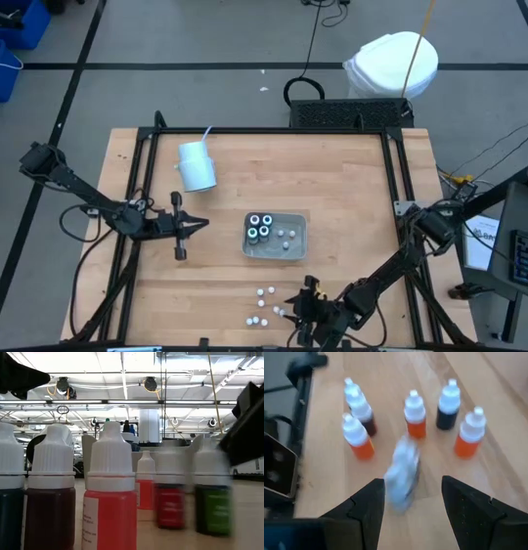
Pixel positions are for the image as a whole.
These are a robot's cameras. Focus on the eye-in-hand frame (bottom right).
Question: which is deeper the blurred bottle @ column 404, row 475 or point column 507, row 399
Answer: point column 507, row 399

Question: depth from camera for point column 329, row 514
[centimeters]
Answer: 6 cm

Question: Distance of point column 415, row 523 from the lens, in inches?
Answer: 5 in

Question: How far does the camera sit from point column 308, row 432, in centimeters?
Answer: 20 cm

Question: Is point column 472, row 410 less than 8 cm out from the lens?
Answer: no

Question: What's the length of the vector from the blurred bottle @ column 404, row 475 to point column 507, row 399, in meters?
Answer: 0.14 m

